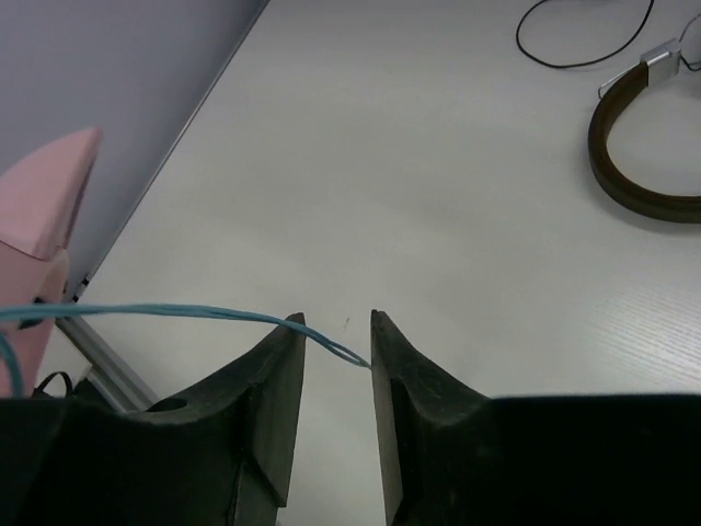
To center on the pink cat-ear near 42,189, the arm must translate left.
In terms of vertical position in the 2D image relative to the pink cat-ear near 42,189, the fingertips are further down.
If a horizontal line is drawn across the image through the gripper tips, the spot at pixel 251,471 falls below it.
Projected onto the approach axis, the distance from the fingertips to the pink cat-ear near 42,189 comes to 0.7 in.
